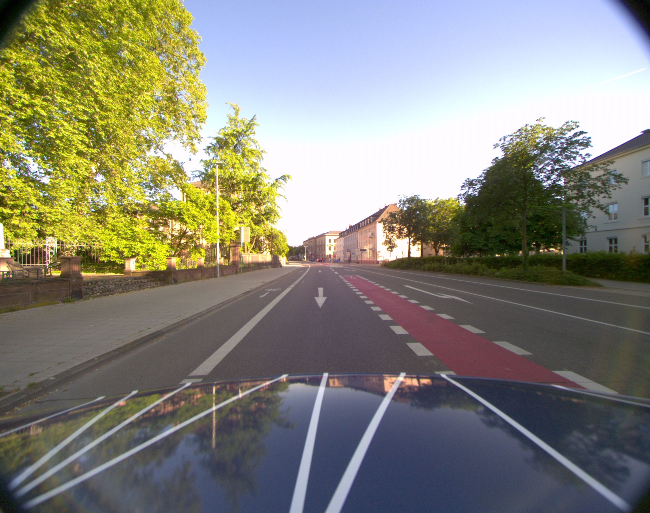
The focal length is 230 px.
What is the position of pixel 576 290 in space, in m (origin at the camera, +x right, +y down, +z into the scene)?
(12.48, 1.57, 11.38)

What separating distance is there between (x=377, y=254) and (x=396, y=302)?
176ft

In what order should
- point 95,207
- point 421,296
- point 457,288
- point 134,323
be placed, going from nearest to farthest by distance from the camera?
1. point 134,323
2. point 421,296
3. point 457,288
4. point 95,207

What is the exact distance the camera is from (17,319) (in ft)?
19.4

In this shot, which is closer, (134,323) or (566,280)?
(134,323)

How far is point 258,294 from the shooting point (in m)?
10.7

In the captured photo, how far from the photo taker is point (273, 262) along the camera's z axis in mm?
36153

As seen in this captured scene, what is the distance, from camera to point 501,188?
14671 mm

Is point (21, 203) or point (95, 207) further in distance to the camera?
point (95, 207)

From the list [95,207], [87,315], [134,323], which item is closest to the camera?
[134,323]

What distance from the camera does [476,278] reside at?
1786 centimetres

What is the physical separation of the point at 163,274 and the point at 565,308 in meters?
17.0

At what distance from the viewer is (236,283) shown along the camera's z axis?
1455 cm

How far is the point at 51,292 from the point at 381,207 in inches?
2861

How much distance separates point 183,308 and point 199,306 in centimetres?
48

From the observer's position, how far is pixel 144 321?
5.92 m

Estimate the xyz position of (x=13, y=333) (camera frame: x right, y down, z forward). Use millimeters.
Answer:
(-6684, 1589, 4884)

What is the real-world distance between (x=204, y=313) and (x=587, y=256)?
77.8 feet

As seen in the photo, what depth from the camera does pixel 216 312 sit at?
7.11 metres

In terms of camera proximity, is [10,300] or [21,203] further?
[21,203]

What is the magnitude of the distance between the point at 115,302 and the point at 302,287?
796 centimetres

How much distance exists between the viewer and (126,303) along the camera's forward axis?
311 inches

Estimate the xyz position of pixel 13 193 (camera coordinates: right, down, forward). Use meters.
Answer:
(-19.85, -4.18, 14.50)
